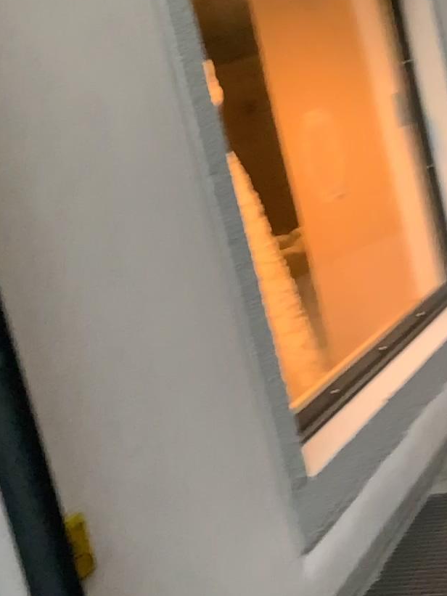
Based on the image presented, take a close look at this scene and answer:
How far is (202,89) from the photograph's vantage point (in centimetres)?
285

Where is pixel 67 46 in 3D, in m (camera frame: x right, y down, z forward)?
(-0.31, -0.51, 2.37)

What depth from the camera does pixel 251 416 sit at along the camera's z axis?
2.83 m

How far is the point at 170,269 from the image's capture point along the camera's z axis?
2577 millimetres

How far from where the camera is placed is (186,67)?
2.78 m

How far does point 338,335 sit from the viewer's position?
3.74 metres

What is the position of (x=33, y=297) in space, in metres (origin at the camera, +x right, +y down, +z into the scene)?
(-0.34, 0.00, 2.17)

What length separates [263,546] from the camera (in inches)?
110

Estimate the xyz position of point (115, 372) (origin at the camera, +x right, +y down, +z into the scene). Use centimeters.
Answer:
(-21, 15, 233)

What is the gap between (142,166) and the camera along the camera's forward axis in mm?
2539

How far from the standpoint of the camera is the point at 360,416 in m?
3.58

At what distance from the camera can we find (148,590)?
2301mm
